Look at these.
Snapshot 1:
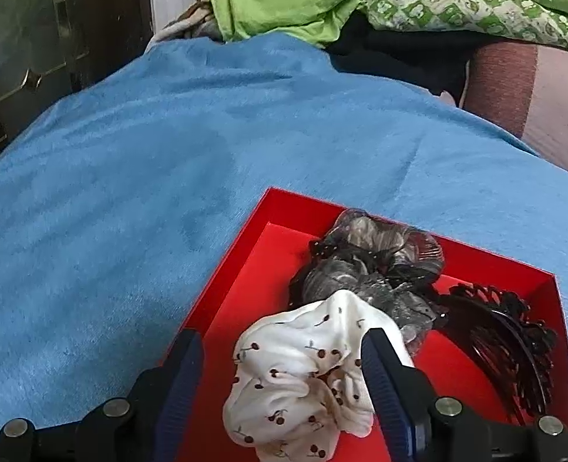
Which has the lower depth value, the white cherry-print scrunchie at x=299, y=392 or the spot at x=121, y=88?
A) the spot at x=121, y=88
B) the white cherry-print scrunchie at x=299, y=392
B)
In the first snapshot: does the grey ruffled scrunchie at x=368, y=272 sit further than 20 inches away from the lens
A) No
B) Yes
A)
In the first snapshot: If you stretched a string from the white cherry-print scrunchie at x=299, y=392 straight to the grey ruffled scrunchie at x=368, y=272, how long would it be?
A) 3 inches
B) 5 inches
A)
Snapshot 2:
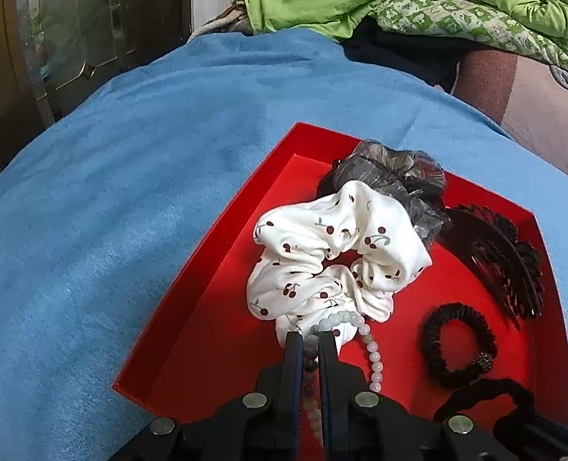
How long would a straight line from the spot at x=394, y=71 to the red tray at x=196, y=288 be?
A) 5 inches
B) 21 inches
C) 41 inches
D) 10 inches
B)
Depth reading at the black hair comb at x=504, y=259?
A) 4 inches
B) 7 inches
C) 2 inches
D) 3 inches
B)
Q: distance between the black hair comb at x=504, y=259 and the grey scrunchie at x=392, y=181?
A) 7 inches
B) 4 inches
B)
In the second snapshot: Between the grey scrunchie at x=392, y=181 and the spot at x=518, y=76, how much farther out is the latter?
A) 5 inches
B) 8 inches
B)
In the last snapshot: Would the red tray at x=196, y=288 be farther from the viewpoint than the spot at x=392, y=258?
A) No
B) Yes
B)
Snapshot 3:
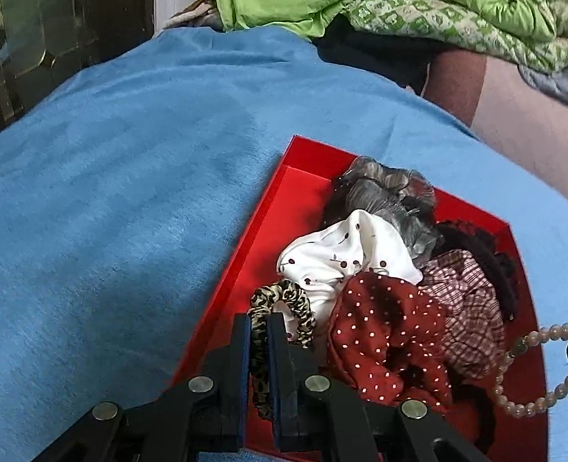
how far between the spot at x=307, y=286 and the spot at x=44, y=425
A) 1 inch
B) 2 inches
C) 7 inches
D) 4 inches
C)
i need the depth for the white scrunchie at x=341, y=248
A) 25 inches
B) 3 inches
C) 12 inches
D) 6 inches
D)
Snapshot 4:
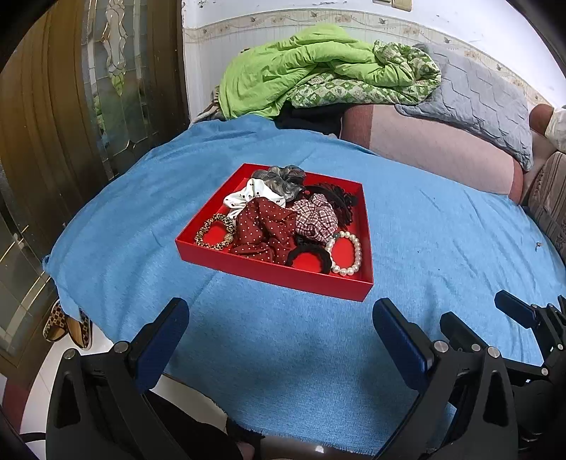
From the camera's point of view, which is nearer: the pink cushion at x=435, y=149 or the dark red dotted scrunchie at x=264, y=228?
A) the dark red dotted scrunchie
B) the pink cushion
A)
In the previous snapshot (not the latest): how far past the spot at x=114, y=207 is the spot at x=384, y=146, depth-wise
5 inches
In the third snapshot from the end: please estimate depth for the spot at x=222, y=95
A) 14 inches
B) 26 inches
A)
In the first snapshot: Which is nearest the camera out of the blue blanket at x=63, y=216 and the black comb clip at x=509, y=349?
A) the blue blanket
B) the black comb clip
B)
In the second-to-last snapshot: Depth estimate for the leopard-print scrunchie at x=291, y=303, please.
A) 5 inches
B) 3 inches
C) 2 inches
A)
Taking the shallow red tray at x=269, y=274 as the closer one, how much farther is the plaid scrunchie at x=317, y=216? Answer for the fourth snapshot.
2 inches
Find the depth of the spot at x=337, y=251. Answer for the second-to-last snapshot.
6 inches
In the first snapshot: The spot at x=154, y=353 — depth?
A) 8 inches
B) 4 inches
A)
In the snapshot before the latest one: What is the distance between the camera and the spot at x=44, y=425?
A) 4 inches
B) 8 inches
A)
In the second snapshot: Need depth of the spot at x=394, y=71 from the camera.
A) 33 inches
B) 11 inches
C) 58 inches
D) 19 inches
D)
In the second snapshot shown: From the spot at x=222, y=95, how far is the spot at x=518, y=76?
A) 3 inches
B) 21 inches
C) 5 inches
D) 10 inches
B)
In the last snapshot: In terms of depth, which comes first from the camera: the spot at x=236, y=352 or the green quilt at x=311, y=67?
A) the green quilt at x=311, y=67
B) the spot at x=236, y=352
B)
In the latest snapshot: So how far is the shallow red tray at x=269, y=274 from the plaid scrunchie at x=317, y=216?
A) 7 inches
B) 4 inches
B)
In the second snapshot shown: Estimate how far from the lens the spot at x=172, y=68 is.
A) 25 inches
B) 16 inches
B)
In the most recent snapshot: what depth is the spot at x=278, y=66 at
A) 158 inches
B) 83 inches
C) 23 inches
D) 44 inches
C)
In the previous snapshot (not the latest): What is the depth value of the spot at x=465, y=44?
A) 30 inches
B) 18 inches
B)
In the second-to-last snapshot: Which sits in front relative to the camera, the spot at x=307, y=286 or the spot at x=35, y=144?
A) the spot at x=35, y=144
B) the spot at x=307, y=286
B)
